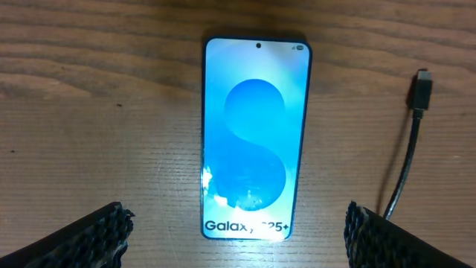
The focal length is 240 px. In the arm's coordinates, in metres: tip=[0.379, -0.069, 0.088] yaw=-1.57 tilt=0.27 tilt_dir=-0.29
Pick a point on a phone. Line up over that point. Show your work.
Phone: at (256, 69)
Spot straight below the gripper: (229, 156)
Gap right in the picture ~ 0.019 m
Gap up in the picture ~ 0.063 m
Picture right, in the arm's axes = (cos(yaw), sin(yaw)) = (cos(-1.57), sin(-1.57)) = (0.001, -1.000)
Picture up, in the arm's axes = (-sin(yaw), cos(yaw)) = (1.000, 0.001)
Move = gap right * picture right + gap up * picture up = 0.019 * (0.001, -1.000) + 0.063 * (1.000, 0.001) = (0.063, -0.019) m
Target = tip + move = (0.379, -0.069) + (0.063, -0.019) = (0.442, -0.088) m
Length of the move = sqrt(0.063**2 + (-0.019)**2) = 0.066 m
Lined up already (within 0.02 m)? 0.066 >= 0.02, so no
